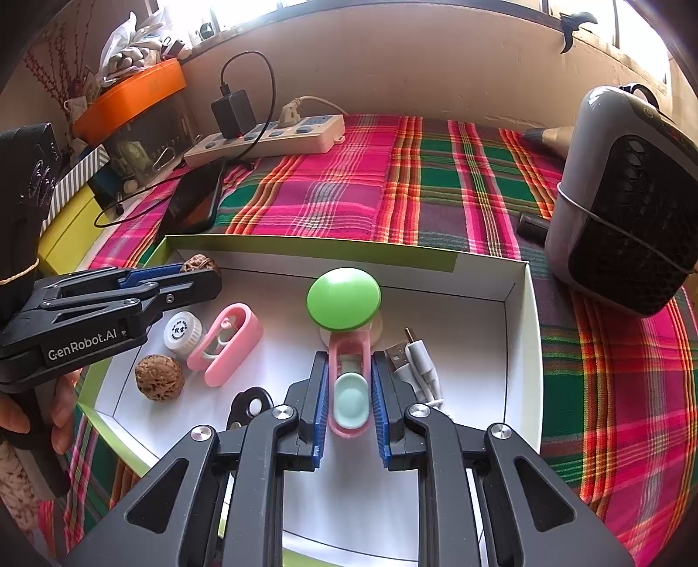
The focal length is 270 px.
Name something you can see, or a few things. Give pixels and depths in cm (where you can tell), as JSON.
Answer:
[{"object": "grey heater", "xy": [624, 201]}, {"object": "white USB cable", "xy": [415, 367]}, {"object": "white cap", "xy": [183, 333], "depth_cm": 13.5}, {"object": "shallow white box", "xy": [517, 314], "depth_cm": 11.4}, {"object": "green disc", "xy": [343, 298], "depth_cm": 11.8}]

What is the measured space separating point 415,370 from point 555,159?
33.0cm

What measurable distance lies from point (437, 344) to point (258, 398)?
0.091m

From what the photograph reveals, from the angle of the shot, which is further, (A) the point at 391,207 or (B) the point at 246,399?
(A) the point at 391,207

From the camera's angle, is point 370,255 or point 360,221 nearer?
point 370,255

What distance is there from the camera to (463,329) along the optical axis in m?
0.132

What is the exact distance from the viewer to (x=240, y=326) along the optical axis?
14.0cm

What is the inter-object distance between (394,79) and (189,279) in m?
0.399

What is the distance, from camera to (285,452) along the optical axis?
65 millimetres

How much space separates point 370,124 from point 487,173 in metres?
0.188

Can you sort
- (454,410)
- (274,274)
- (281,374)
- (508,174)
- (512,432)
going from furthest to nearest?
(508,174)
(274,274)
(281,374)
(454,410)
(512,432)

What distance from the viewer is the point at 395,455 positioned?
0.216 ft

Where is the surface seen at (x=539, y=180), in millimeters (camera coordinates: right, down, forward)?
(202, -117, 209)

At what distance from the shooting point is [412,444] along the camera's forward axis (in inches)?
2.73

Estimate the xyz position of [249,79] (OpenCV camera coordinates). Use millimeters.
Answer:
(-175, -383, 345)

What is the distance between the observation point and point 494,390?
111mm

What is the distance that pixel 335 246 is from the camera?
0.138 metres

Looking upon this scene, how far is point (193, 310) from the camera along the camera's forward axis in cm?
16.8
